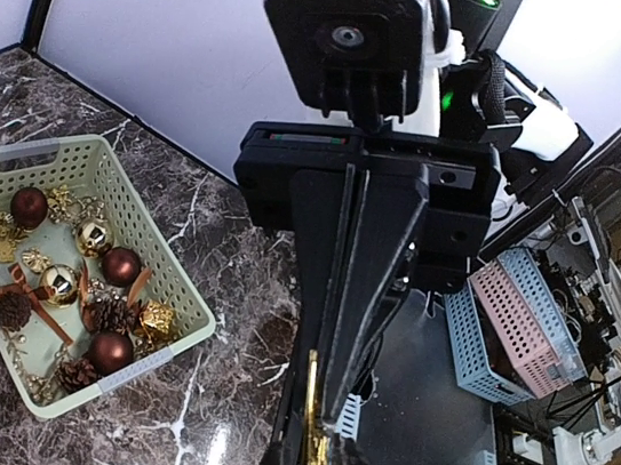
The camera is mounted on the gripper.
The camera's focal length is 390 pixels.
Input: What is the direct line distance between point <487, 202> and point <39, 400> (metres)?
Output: Somewhere around 0.399 m.
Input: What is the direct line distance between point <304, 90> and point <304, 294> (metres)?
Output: Somewhere around 0.062 m.
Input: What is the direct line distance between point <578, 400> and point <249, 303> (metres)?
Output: Somewhere around 3.077 m.
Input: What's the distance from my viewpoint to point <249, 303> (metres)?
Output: Roughly 0.541 m.
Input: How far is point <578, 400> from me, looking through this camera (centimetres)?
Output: That's 236.5 cm.
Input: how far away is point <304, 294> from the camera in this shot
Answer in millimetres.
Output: 121 mm, roughly.
